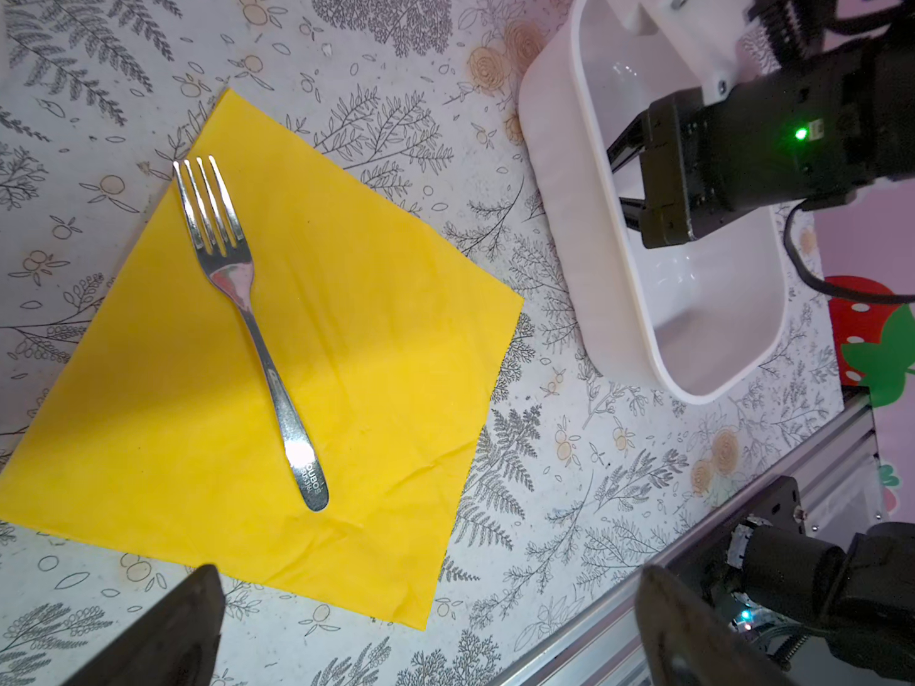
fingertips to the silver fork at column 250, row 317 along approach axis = 5.0 in
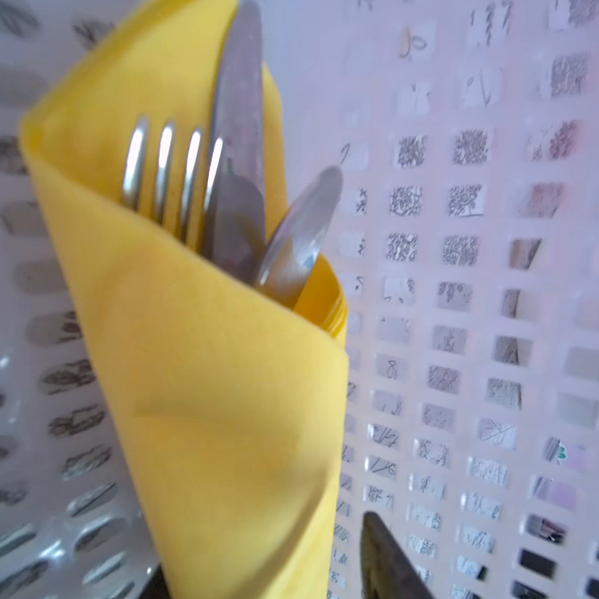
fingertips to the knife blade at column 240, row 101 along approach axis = 1.1 in
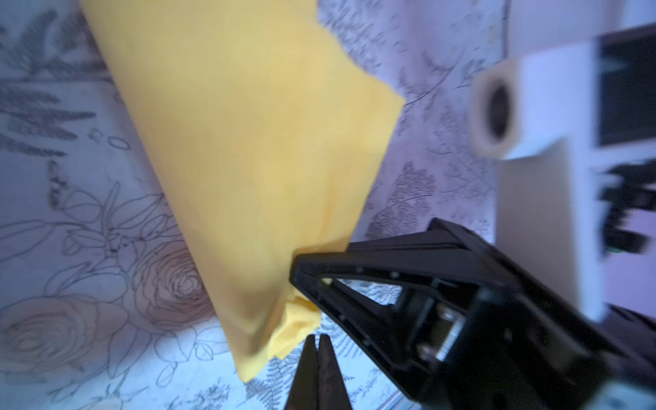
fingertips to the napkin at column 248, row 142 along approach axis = 1.0 in
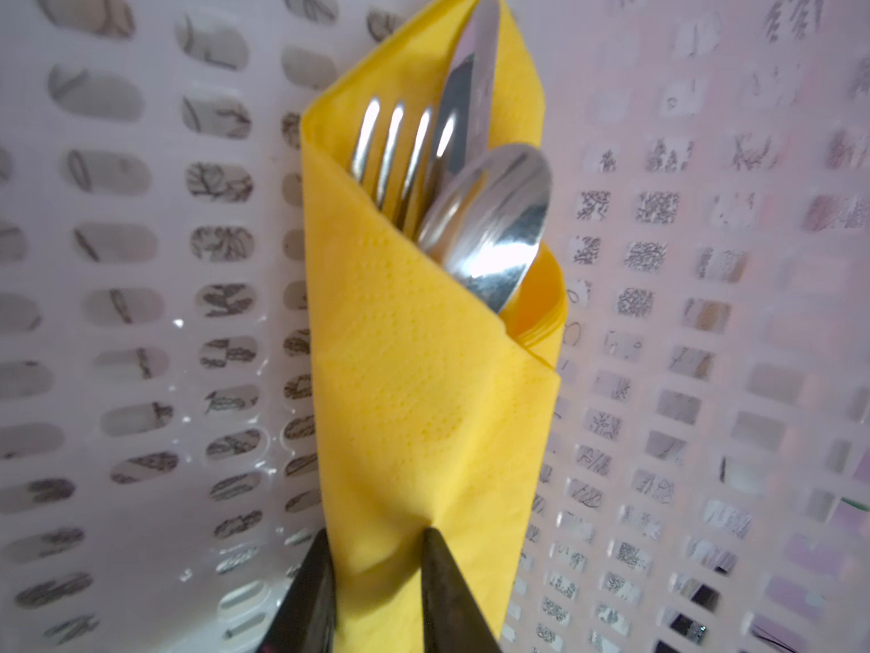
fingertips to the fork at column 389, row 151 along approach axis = 0.4 in
